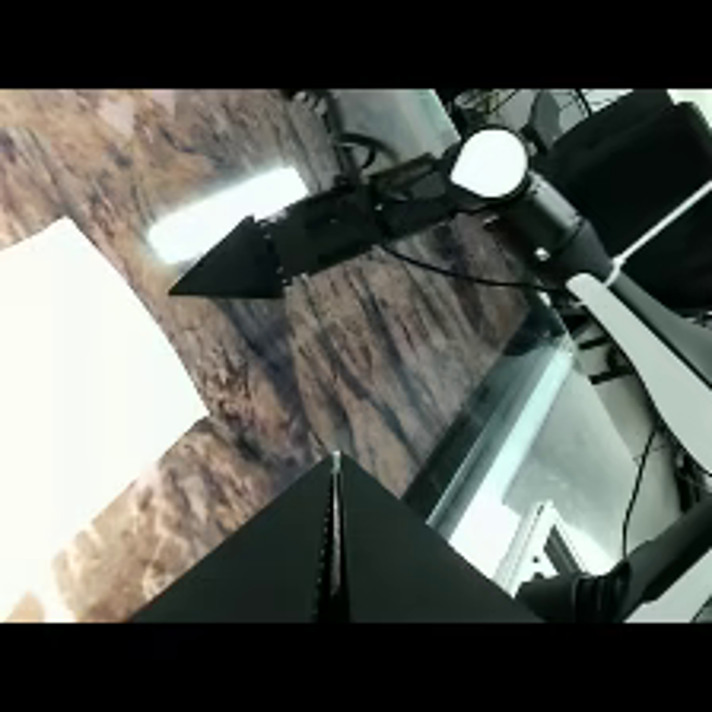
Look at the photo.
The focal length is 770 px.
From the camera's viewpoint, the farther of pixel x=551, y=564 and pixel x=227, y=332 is pixel x=551, y=564.
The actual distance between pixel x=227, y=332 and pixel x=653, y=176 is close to 120.3cm.
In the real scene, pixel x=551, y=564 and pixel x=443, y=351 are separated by 28.8cm, point to point.
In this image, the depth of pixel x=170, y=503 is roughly 56.7cm.
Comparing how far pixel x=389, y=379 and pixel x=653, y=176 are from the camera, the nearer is pixel x=389, y=379.
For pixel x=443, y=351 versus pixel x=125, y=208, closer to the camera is pixel x=125, y=208.
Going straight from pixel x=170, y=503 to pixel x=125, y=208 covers 24.4cm.
